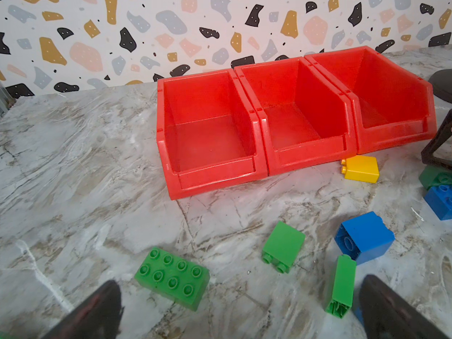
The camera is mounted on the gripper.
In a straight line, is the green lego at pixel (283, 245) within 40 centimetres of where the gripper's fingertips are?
yes
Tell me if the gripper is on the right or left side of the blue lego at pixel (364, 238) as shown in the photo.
left
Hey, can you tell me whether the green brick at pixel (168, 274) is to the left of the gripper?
yes
